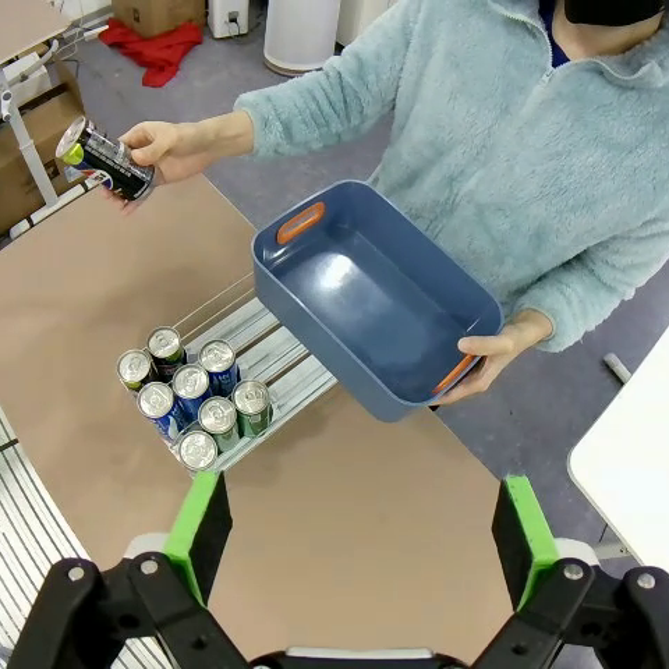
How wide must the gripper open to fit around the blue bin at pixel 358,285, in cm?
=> I'd say 20.8 cm.
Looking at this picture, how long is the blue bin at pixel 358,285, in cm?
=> Approximately 29.2 cm.
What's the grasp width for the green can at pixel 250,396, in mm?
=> Looks like 48 mm.
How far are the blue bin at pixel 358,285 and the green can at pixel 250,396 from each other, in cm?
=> Straight line: 21.1 cm.
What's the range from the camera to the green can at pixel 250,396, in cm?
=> That's 67.1 cm.
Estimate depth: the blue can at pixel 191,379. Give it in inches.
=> Its depth is about 26.2 in.
